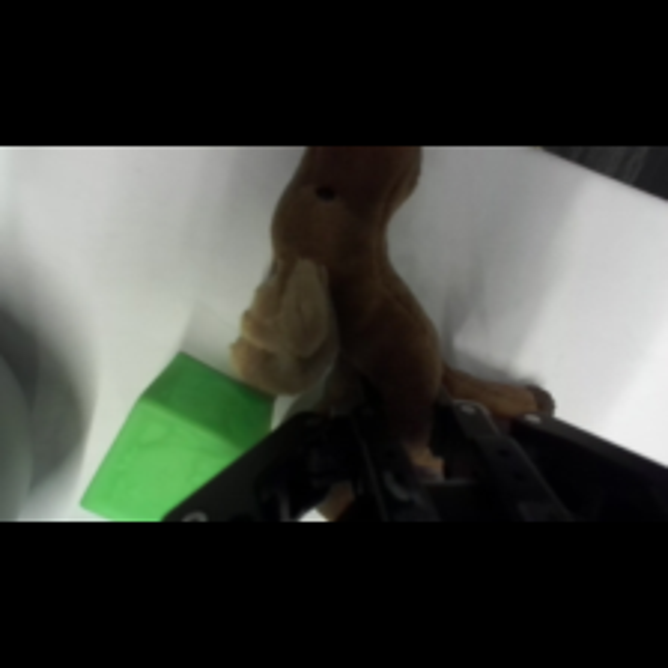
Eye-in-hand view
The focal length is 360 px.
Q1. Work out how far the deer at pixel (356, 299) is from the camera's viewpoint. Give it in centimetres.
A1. 12.9 centimetres

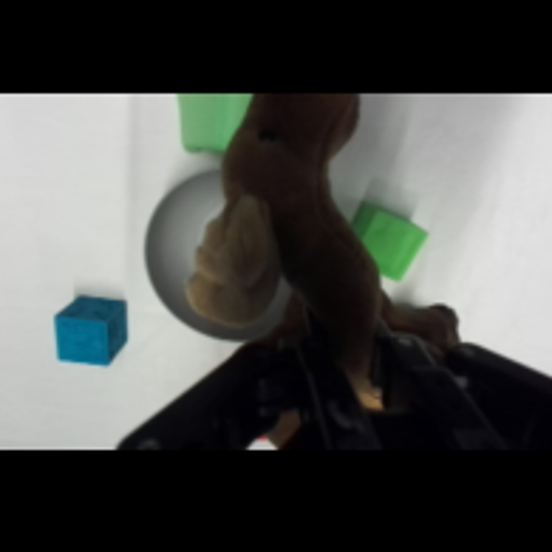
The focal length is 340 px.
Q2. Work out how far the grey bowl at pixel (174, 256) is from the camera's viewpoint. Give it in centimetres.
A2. 35.7 centimetres

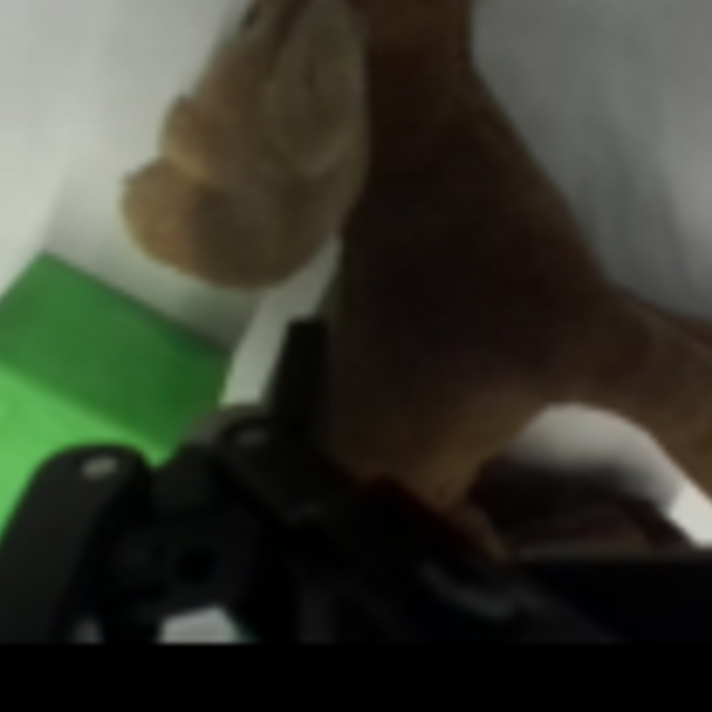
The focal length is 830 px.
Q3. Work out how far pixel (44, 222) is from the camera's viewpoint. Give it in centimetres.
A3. 19.8 centimetres

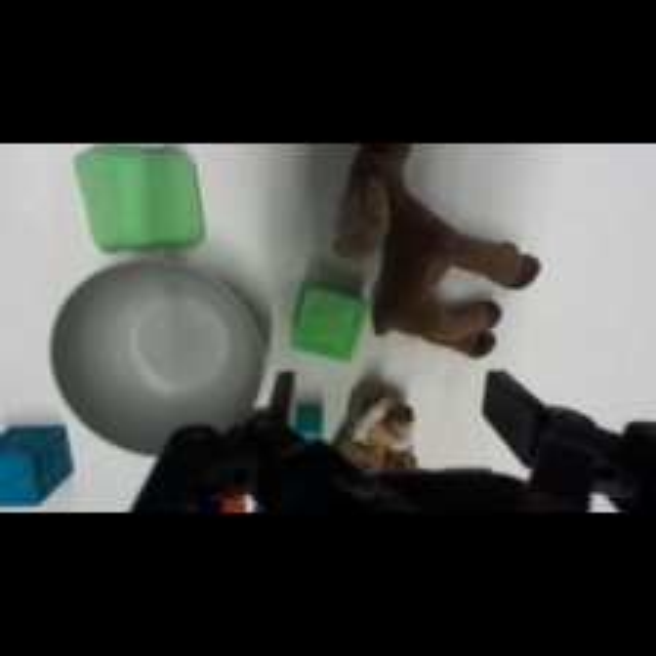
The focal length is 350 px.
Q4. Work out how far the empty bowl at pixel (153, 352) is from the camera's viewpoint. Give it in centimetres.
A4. 34.8 centimetres

